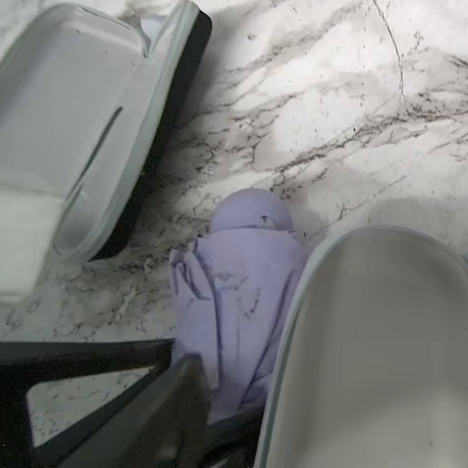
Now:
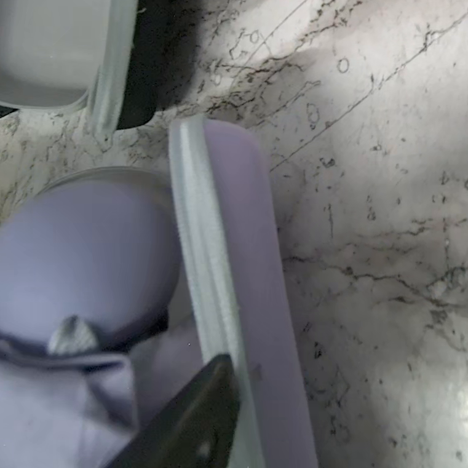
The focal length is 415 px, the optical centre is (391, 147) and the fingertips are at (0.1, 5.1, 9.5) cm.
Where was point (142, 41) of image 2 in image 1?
[134, 195]
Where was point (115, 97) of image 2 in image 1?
[103, 235]
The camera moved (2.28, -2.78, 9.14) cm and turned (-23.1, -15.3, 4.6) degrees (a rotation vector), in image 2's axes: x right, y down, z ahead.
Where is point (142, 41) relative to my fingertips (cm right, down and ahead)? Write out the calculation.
Same point in image 1: (134, 195)
Lens distortion: small
Without the rotation = (134, 195) rotated by (23.1, 15.3, -4.6) degrees = (262, 42)
Shift in x = 262 − 142 = 120 px
Pixels from centre = 262 − 391 = -129 px
Depth = (focal length × move right − pixels from centre × move ahead) / shift = (415 × 2.28 − (-129) × 9.14) / 120 = (946.2 − (-1179.06)) / 120 = 2125.26 / 120 = 17.7 cm
Right of the camera ≈ -10.6 cm
Down from the camera ≈ -4.2 cm
Offset = (right, down, depth) − fingertips = (-10.6, -4.2, 17.7) − (0.1, 5.1, 9.5) = (-10.7, -9.3, 8.2) cm
Is that point where the fingertips would close? no
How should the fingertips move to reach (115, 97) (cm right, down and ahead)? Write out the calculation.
Same point in image 1: (103, 235)
Lens distortion: small
Without the rotation = (103, 235) rotated by (23.1, 15.3, -4.6) degrees = (247, 80)
Shift in x = 247 − 115 = 132 px
Pixels from centre = 247 − 391 = -144 px
Depth = (focal length × move right − pixels from centre × move ahead) / shift = (415 × 2.28 − (-144) × 9.14) / 132 = (946.2 − (-1316.16)) / 132 = 2262.36 / 132 = 17.1 cm
Right of the camera ≈ -11.3 cm
Down from the camera ≈ -1.9 cm
Offset = (right, down, depth) − fingertips = (-11.3, -1.9, 17.1) − (0.1, 5.1, 9.5) = (-11.4, -7.0, 7.6) cm
Is that point where the fingertips would close? no
